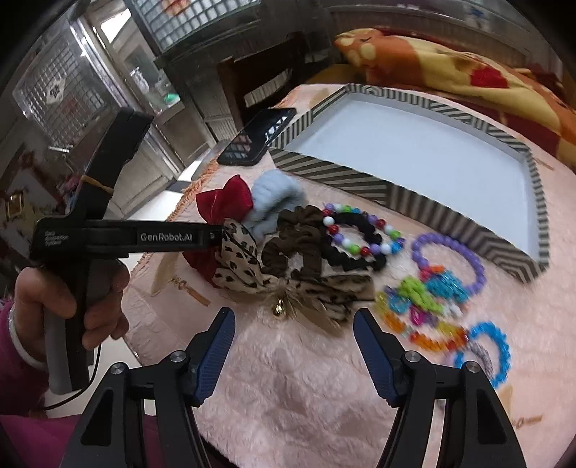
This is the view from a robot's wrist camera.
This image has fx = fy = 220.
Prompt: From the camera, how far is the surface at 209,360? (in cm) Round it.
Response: It's roughly 8 cm from the lens.

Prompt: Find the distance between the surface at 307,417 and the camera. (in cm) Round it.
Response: The surface at 307,417 sits about 13 cm away.

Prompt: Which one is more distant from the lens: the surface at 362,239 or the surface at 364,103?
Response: The surface at 364,103.

